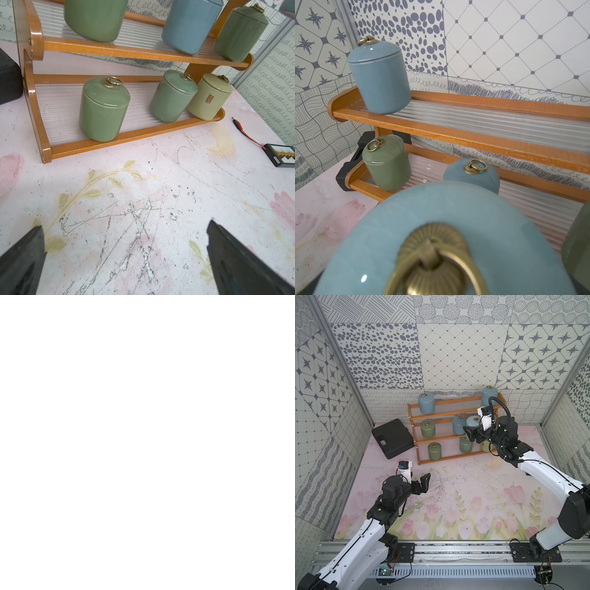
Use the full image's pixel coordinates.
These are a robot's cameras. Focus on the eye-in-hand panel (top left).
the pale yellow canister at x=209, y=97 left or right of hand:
right
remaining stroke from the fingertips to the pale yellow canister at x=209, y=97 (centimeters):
34.8
